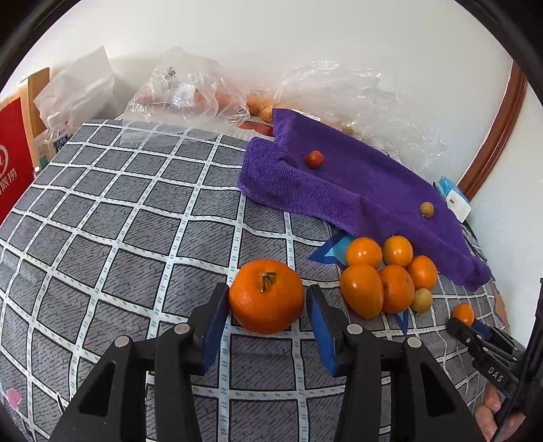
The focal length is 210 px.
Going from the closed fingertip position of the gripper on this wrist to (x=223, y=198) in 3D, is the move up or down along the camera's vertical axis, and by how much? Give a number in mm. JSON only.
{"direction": "up", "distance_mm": 67}

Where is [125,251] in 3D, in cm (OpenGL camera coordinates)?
(-9.6, -1.0, -11.7)

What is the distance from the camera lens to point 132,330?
0.090 metres

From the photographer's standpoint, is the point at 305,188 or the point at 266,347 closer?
the point at 266,347

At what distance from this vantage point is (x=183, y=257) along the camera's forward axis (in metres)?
0.129

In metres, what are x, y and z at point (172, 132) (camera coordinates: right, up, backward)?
(-0.116, 0.126, -0.212)

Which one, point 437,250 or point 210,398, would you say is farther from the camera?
point 437,250

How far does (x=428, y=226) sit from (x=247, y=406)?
346mm

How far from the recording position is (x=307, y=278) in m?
0.147

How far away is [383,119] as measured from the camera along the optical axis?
0.359m

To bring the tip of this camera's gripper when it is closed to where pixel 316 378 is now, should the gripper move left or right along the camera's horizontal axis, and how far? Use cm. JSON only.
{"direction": "right", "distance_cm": 2.8}

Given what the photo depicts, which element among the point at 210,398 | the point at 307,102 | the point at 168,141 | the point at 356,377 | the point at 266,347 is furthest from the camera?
the point at 307,102

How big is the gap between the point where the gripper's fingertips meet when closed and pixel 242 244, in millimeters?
37

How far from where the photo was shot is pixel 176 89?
227mm

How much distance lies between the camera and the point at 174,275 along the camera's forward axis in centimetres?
11.9

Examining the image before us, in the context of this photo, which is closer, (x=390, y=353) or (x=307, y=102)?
(x=390, y=353)

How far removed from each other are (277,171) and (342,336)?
0.441ft

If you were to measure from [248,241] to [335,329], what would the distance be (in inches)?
3.61

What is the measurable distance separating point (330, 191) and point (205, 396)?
167 millimetres

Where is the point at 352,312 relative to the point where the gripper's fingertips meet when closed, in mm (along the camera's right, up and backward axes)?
(61, -20, -4)

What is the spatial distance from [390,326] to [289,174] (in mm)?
150

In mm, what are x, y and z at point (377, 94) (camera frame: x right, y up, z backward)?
(246, 320, -341)

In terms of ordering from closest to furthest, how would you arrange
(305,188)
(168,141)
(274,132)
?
(305,188) → (168,141) → (274,132)

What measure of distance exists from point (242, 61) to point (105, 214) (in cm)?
41.9

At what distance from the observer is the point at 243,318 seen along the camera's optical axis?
101 millimetres

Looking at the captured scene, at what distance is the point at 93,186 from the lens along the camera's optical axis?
5.47 inches

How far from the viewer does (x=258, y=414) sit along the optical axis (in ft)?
0.256
